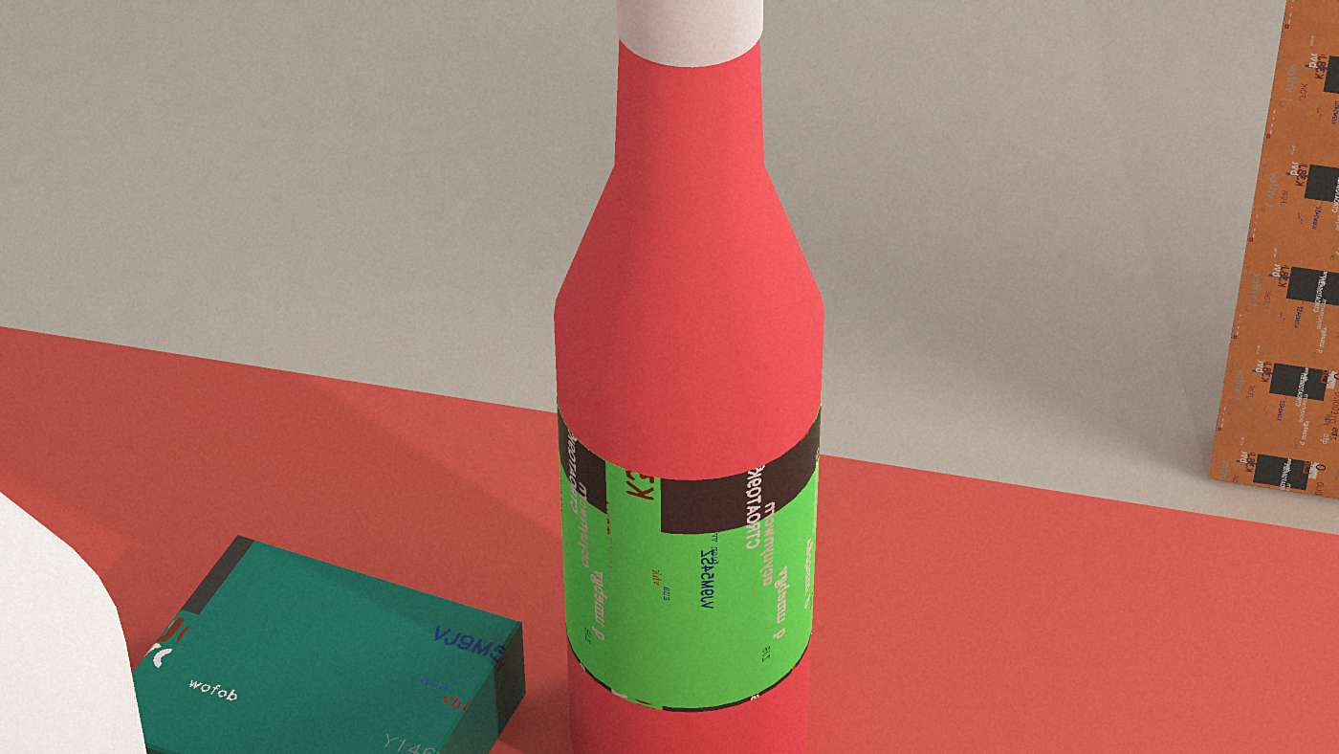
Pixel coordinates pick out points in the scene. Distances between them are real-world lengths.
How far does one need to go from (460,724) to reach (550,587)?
78 mm

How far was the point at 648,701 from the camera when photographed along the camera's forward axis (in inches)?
26.36

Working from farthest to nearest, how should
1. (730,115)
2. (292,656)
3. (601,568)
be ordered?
(292,656), (601,568), (730,115)

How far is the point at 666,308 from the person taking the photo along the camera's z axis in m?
0.598

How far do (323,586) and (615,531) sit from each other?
112 millimetres

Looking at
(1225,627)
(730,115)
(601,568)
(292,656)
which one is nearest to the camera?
(730,115)

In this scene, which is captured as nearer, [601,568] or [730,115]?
[730,115]

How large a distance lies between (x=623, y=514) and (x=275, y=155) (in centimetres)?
176.5

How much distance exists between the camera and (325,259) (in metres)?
2.251

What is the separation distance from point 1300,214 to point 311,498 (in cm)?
122.3

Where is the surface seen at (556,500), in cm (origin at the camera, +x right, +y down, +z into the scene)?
(-3.1, 3.4, 78.2)

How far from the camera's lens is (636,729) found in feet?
2.224

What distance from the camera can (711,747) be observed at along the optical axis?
679 millimetres

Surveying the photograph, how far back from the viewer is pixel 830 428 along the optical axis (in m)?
2.098

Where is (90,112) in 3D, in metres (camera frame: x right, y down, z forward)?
(-0.491, -0.224, 2.402)

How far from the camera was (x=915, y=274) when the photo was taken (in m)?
2.234

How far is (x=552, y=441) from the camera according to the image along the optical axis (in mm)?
801

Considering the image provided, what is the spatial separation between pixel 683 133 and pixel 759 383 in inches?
2.42

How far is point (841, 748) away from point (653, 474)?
4.99 inches

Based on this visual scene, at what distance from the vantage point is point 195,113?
2.401 metres

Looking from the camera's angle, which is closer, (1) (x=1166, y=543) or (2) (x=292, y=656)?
(2) (x=292, y=656)

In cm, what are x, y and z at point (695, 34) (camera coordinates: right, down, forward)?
(0.5, -6.8, 56.2)
